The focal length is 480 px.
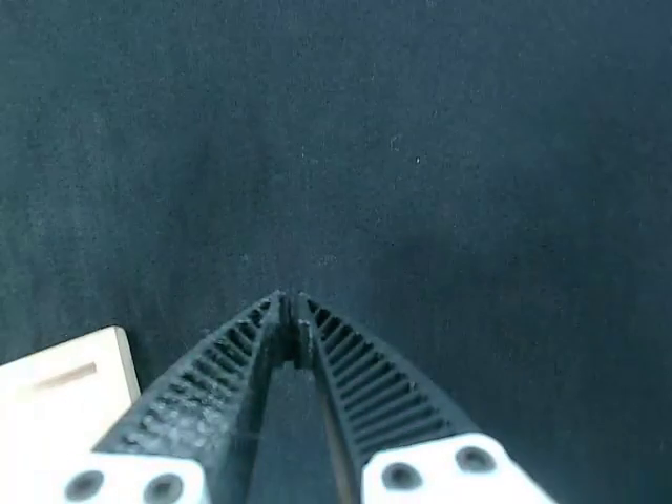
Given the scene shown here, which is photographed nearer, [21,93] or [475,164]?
[475,164]

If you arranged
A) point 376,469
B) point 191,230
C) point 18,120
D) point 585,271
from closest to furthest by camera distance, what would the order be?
point 376,469 → point 585,271 → point 191,230 → point 18,120

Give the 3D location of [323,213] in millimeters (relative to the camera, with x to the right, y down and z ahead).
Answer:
(-2, -13, 197)

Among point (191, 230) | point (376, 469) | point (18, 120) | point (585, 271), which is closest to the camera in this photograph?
point (376, 469)

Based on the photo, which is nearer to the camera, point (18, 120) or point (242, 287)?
point (242, 287)

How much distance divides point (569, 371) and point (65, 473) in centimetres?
16.0

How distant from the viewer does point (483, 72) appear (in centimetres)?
20.8

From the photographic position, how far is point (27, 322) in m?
0.198

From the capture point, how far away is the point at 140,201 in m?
0.207

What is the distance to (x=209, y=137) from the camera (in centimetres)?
21.3

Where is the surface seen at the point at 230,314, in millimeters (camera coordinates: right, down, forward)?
(-39, 28, 189)

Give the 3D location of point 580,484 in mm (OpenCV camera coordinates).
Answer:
(84, 81, 160)

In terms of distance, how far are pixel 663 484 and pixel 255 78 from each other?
0.730 ft

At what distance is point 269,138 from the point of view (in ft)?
0.688

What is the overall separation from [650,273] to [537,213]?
0.045 meters

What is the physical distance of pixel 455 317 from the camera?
0.180 metres

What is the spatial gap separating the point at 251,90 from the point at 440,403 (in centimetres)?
17.2

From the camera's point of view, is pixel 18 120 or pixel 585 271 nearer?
pixel 585 271

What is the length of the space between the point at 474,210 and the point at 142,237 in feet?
0.453

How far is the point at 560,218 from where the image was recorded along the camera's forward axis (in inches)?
7.33

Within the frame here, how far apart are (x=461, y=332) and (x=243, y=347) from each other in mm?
97

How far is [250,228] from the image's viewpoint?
0.198 meters

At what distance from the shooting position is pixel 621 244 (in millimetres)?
181
